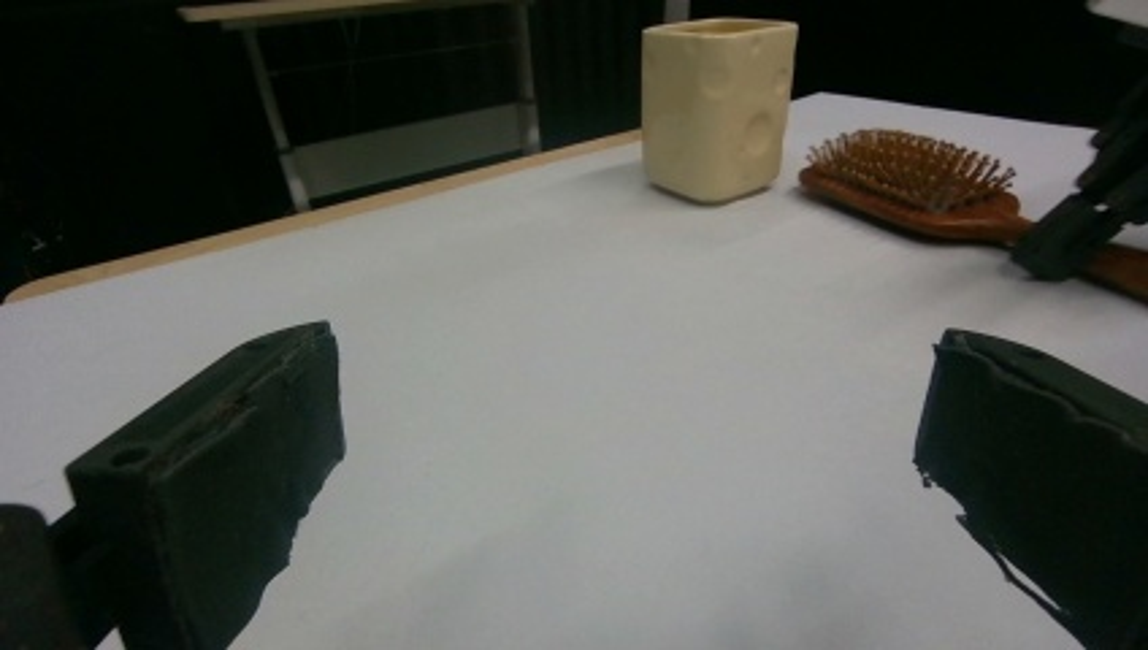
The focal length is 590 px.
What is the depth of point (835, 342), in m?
0.266
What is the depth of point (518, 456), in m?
0.217
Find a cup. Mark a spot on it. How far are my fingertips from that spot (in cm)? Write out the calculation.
Where the fingertips would meet: pixel (624, 364), depth: about 11.4 cm
Cup: pixel (718, 106), depth: about 37.4 cm
Forward = object depth - fingertip depth = 37.4 - 11.4 = 26.0 cm
Right of the fingertips: about 8.3 cm
Down from the fingertips: about -14.7 cm
Total distance = sqrt(forward^2 + right^2 + down^2) = sqrt(26.0^2 + 8.3^2 + (-14.7)^2) = 31.0 cm
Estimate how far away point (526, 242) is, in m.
0.383
